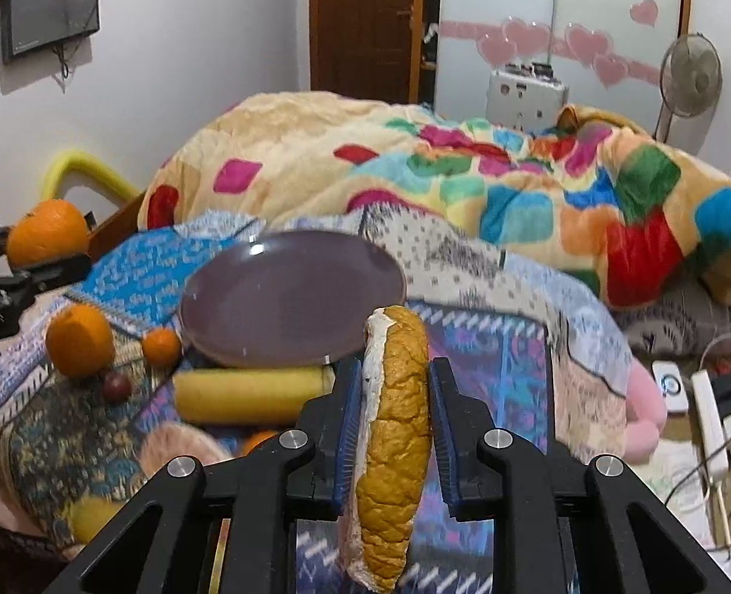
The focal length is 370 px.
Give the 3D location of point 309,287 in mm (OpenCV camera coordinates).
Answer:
(-49, -8, 326)

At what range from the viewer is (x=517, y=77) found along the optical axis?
4.398 feet

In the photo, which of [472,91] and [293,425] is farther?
[472,91]

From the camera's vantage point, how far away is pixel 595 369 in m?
0.402

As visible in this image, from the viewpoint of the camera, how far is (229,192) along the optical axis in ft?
2.019

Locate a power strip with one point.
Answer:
(712,415)

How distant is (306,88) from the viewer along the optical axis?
250.9 cm

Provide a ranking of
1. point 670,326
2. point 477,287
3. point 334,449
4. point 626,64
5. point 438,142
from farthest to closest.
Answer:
point 626,64 > point 438,142 > point 670,326 > point 477,287 > point 334,449

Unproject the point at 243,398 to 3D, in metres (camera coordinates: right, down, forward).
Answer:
(-0.073, 0.060, 0.206)

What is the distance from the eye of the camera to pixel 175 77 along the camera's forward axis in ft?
4.384

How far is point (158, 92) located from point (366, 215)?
57.84 inches

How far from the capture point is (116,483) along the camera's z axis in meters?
0.174

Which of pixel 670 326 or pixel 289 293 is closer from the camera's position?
pixel 289 293

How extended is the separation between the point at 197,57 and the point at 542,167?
1.679 m

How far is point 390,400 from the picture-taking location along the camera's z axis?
10.1 centimetres

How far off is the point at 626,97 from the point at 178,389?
2.228 meters

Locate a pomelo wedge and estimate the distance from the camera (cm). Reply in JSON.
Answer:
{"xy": [391, 433], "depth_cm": 9.5}

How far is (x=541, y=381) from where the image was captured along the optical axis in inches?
9.48

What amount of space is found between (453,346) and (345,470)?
211 millimetres

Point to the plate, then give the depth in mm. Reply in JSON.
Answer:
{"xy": [290, 297], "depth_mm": 317}
